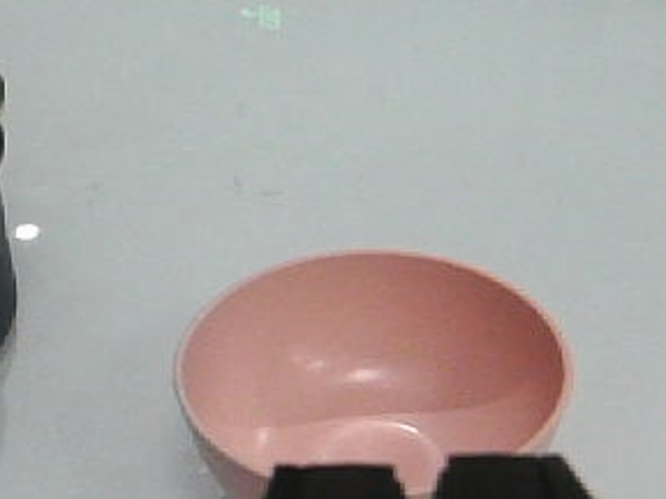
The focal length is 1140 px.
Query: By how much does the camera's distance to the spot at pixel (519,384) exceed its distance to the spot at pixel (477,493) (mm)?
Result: 314
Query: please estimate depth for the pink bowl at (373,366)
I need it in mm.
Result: 444
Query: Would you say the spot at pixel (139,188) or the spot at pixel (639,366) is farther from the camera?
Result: spot at pixel (139,188)
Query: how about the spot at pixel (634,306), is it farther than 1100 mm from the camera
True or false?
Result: False
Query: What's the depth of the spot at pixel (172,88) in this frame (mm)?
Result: 712
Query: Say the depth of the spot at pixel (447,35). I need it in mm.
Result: 784
